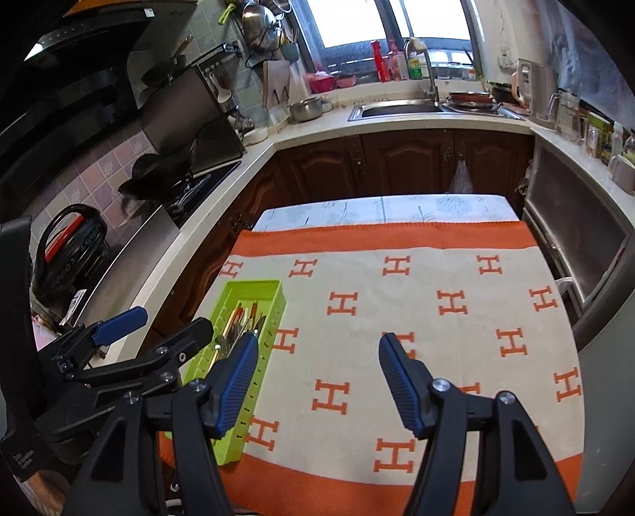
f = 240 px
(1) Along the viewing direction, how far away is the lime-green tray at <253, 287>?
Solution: Looks like 42.3 centimetres.
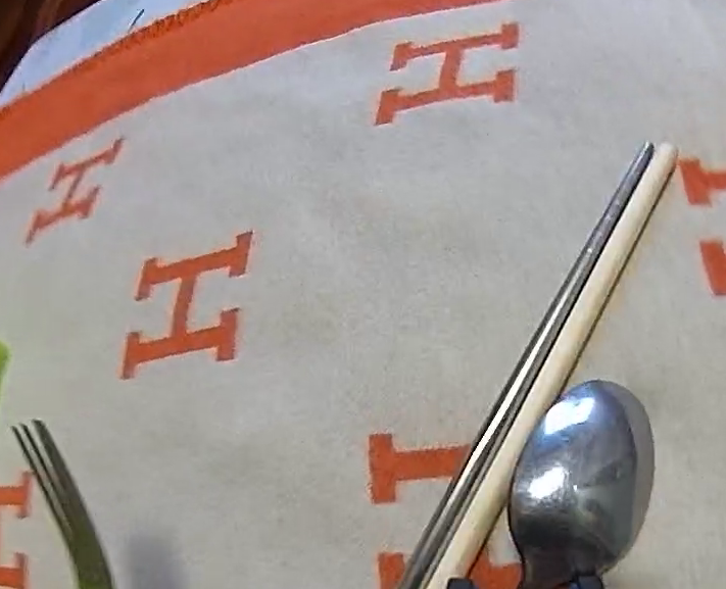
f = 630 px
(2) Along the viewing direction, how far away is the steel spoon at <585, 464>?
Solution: Looks like 11.5 centimetres.
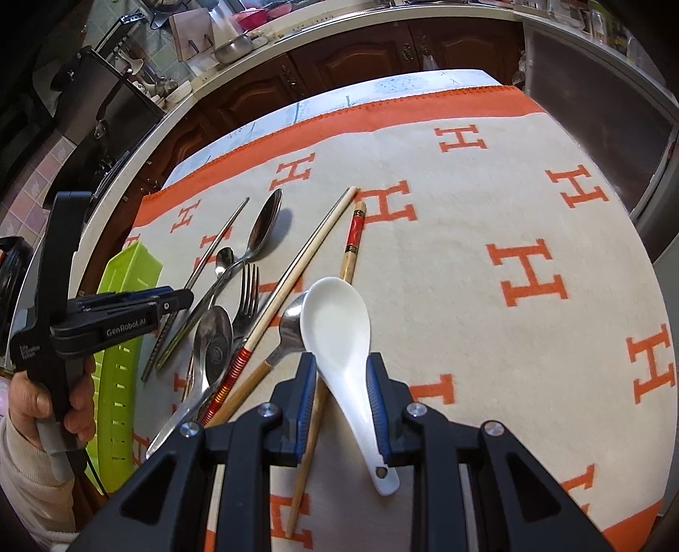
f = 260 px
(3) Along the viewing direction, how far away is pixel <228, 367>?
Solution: Looks like 16.2 centimetres.
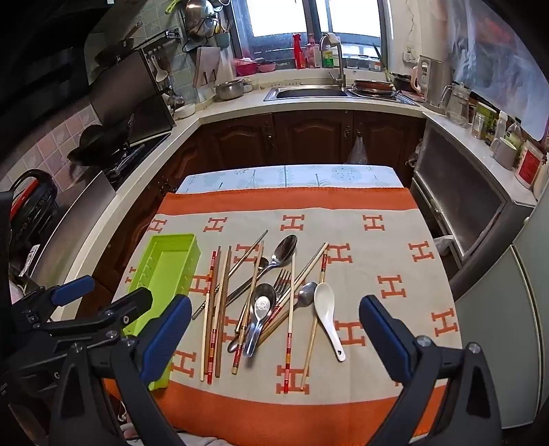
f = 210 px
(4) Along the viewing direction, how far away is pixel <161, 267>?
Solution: Looks like 40.1 centimetres.
